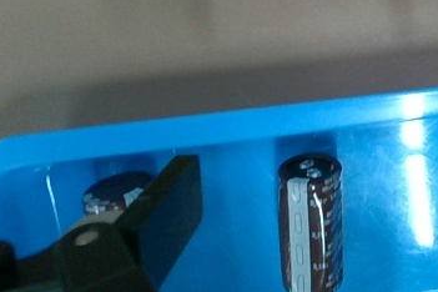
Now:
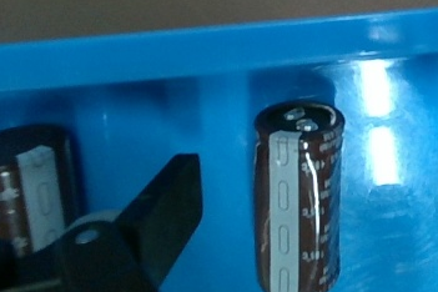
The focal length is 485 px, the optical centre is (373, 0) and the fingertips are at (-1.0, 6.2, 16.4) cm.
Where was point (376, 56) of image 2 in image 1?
[362, 125]
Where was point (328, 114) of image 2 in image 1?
[330, 164]
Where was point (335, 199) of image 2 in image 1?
[336, 225]
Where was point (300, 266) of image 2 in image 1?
[311, 274]
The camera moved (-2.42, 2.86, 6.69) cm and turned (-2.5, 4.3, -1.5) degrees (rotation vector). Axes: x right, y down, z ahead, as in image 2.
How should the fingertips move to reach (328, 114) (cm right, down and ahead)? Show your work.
Same point in image 1: (330, 164)
Lens distortion: small
With the camera's turn undone = (330, 164) rotated by (2.5, -4.3, 1.5) degrees = (290, 141)
Shift in x = 290 - 328 = -38 px
Pixels from centre = 290 - 373 = -83 px
Depth = (focal length · move right - pixels from centre · move ahead) / shift = (485 · (-2.42) - (-83) · 6.69) / (-38) = (-1173.7 - (-555.27)) / (-38) = -618.43 / (-38) = 16.3 cm
Right of the camera = (x - centre x) · depth / focal length = (328 - 373) · 16.3 / 485 = -1.5 cm
Down from the camera = (y - centre y) · depth / focal length = (114 - 0) · 16.3 / 485 = 3.8 cm
From the fingertips = (right, down, depth) - fingertips = (-1.5, 3.8, 16.3) - (-1.0, 6.2, 16.4) = (-0.5, -2.4, -0.1) cm
Between the fingers? no
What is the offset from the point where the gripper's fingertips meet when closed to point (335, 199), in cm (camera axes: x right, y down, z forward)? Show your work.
Same point in image 1: (336, 225)
Lens distortion: small
With the camera's turn undone = (336, 225) rotated by (2.5, -4.3, 1.5) degrees = (295, 200)
Shift in x = 295 - 335 = -40 px
Pixels from centre = 295 - 373 = -78 px
Depth = (focal length · move right - pixels from centre · move ahead) / shift = (485 · (-2.42) - (-78) · 6.69) / (-40) = (-1173.7 - (-521.82)) / (-40) = -651.88 / (-40) = 16.3 cm
Right of the camera = (x - centre x) · depth / focal length = (335 - 373) · 16.3 / 485 = -1.3 cm
Down from the camera = (y - centre y) · depth / focal length = (199 - 0) · 16.3 / 485 = 6.7 cm
From the fingertips = (right, down, depth) - fingertips = (-1.3, 6.7, 16.3) - (-1.0, 6.2, 16.4) = (-0.3, 0.5, -0.1) cm
Between the fingers? yes
